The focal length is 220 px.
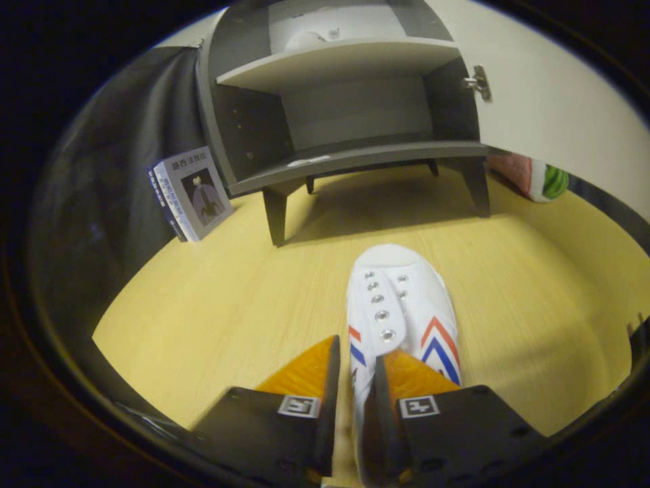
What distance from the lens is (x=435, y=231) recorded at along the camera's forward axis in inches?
10.90

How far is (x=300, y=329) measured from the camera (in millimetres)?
206

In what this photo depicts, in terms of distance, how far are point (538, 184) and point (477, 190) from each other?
0.162 m

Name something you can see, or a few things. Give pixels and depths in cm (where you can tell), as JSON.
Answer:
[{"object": "grey shoe cabinet", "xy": [344, 159], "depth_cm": 24.3}, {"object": "white sneaker", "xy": [397, 306]}, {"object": "light wooden floor", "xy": [208, 306], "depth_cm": 27.6}]

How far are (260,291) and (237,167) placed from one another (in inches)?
7.97

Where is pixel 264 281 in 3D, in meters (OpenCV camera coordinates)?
(-0.083, 0.057, 0.290)

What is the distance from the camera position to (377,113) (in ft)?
1.441

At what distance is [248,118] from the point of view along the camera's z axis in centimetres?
31.2

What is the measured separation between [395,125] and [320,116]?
0.609ft

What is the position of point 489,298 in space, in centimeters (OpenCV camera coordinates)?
(15.1, 5.8, 15.9)

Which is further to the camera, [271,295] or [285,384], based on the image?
[271,295]

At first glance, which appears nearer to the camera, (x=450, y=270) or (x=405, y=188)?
(x=450, y=270)

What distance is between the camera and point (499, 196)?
0.315 metres

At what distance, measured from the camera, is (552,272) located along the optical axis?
14.6 centimetres

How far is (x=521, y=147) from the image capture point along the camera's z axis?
13.1 cm

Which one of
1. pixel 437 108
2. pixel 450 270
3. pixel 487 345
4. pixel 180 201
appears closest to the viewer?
pixel 487 345

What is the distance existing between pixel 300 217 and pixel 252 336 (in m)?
0.278

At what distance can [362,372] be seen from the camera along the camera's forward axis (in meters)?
0.111
